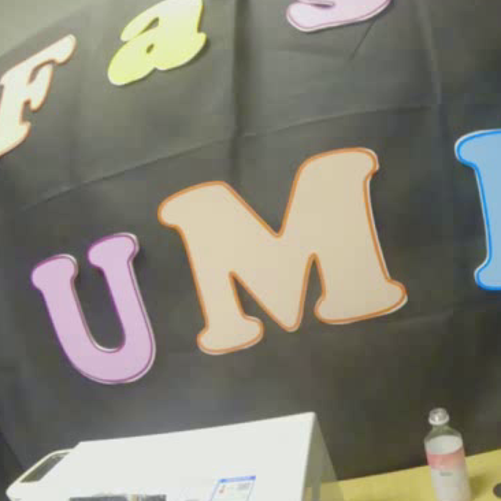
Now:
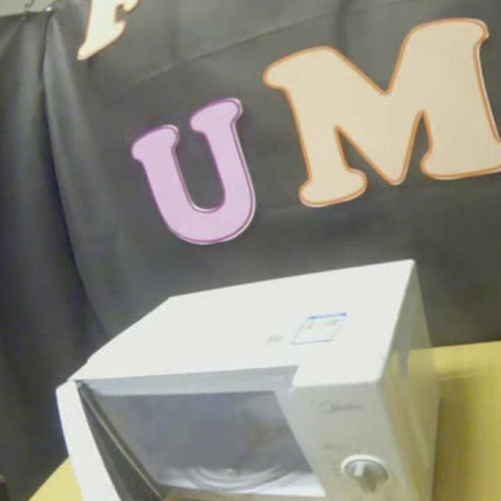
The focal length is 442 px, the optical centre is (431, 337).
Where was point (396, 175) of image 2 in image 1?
[291, 322]
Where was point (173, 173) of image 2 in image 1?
[73, 306]
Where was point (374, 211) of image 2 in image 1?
[271, 356]
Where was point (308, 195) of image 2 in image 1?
[206, 342]
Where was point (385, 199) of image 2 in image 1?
[281, 344]
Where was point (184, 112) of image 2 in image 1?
[82, 242]
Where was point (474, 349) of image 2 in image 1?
[381, 480]
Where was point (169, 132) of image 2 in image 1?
[67, 262]
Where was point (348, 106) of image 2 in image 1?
[241, 249]
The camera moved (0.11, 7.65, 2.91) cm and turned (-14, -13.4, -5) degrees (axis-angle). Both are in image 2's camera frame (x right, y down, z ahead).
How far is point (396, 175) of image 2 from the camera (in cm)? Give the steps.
Same point in image 1: (291, 322)
Lens distortion: too large to triangulate
Depth by eye ≈ 66.5 cm
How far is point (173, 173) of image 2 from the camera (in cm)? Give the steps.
Same point in image 1: (73, 306)
Lens distortion: too large to triangulate
Depth by eye ≈ 70.3 cm
